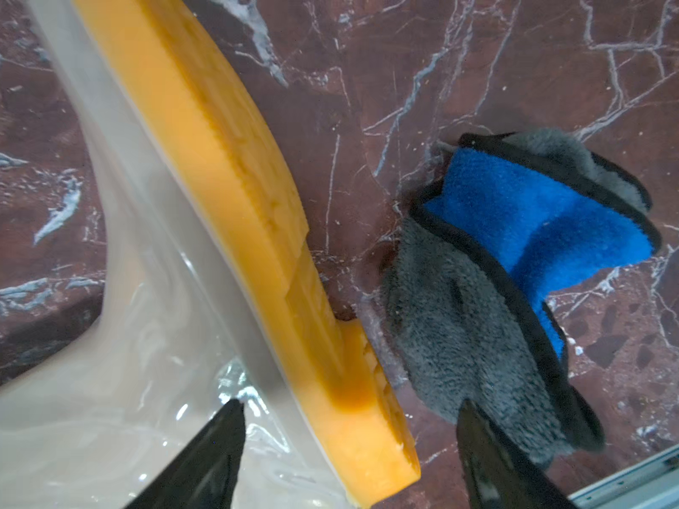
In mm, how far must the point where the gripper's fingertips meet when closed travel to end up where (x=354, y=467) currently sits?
46

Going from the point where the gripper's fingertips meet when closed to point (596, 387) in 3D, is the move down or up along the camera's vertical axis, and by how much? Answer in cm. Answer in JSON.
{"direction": "down", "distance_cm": 3.9}

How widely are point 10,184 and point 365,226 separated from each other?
0.18 m

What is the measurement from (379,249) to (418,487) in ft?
0.52

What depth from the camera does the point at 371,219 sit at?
0.16 m

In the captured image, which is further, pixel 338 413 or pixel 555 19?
pixel 555 19

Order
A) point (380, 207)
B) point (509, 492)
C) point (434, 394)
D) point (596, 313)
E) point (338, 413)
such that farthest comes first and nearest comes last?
point (596, 313) > point (380, 207) > point (434, 394) > point (338, 413) > point (509, 492)

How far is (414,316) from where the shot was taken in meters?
0.13

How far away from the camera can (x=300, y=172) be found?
6.11 inches

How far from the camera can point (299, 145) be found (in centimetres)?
15.3

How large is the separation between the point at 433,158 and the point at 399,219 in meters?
0.04

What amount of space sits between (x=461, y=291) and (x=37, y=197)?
0.678ft

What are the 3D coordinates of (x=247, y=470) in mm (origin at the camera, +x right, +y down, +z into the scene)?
(-53, 116, 169)

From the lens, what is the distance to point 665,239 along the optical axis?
185 millimetres

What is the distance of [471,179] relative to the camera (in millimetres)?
136

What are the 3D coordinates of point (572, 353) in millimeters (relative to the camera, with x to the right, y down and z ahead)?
(161, 63, 192)

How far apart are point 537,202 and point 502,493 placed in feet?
0.35

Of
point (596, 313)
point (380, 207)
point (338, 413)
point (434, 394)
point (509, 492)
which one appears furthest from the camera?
point (596, 313)

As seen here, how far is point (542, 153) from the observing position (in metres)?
0.13

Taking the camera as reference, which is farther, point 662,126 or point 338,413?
point 662,126

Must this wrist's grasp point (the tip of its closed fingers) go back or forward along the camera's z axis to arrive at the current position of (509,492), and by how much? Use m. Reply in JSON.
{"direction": "back", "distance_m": 0.030}

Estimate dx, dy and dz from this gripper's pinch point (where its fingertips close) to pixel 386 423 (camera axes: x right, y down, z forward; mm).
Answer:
(16, 18, 26)

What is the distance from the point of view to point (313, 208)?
159 millimetres

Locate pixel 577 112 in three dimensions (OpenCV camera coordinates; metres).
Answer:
(0.143, -0.080, 0.165)

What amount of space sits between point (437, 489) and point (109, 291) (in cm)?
23.5

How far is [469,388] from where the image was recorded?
133 mm

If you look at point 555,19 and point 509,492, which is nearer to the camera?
point 509,492
